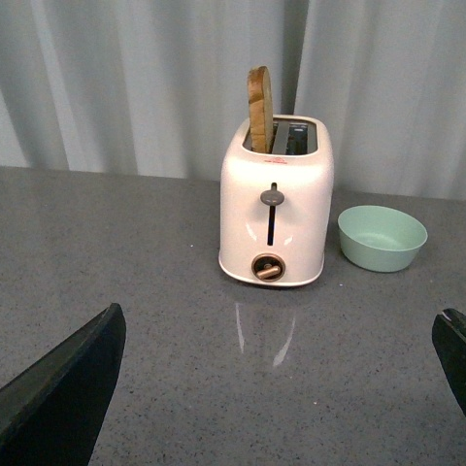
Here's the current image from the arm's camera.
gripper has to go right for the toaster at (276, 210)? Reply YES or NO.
YES.
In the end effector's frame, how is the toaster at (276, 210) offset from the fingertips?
Right by 0.029 m, down by 0.110 m and forward by 0.294 m.
